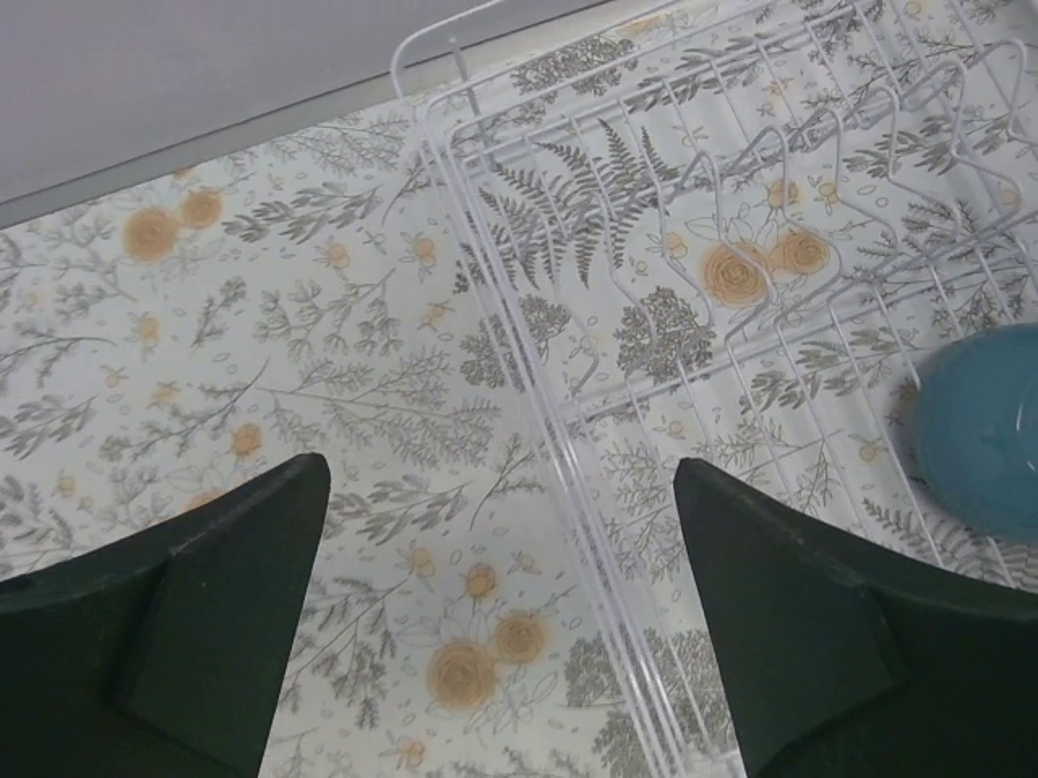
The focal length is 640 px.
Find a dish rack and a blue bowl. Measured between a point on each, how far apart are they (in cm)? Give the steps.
Dish rack: pixel (751, 206), depth: about 38.6 cm
Blue bowl: pixel (978, 397), depth: about 30.9 cm
Gap in the image plane: about 14.3 cm
Depth gap = 38.6 - 30.9 = 7.7 cm
Distance = sqrt(gap in the image plane^2 + depth gap^2) = sqrt(14.3^2 + 7.7^2) = 16.2 cm
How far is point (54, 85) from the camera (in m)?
0.37
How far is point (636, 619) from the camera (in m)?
0.36
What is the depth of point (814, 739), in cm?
8.5
